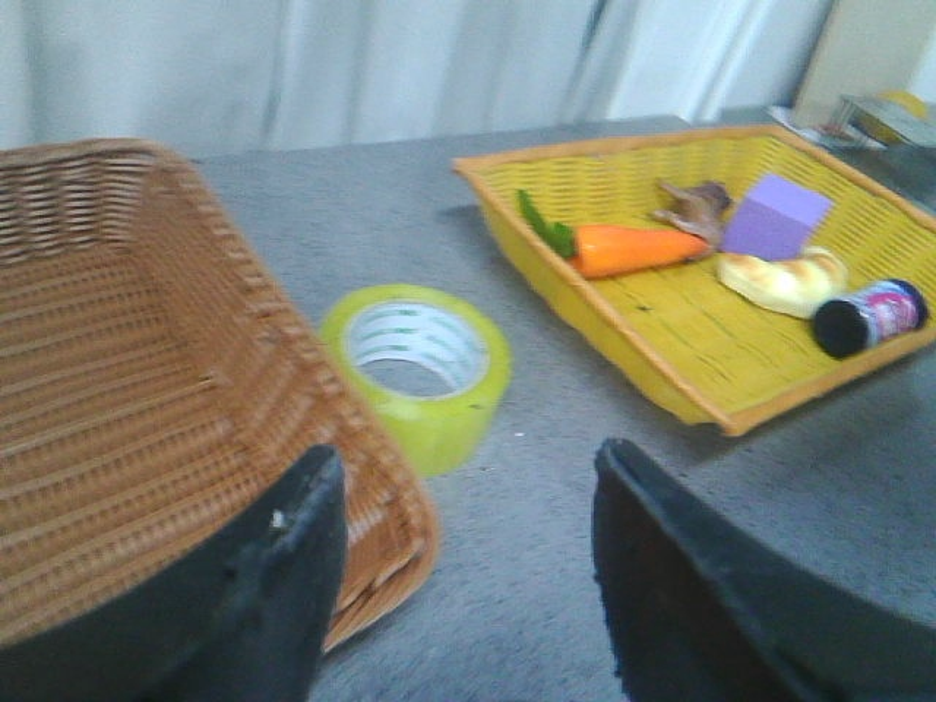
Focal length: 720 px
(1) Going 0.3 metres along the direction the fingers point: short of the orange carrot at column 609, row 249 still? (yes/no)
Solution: Yes
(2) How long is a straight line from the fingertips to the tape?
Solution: Approximately 0.334 metres
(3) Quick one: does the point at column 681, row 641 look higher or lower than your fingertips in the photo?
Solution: Lower
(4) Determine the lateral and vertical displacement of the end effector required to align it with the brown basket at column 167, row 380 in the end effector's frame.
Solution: 0.157 metres left, 0.093 metres down
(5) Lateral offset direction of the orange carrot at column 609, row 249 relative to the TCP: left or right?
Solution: Right
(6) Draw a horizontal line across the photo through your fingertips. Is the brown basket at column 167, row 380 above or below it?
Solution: Above
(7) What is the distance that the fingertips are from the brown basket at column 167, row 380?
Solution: Approximately 0.314 metres
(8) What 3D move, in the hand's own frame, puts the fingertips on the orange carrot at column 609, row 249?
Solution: 0.112 metres right, 0.067 metres down, 0.428 metres forward
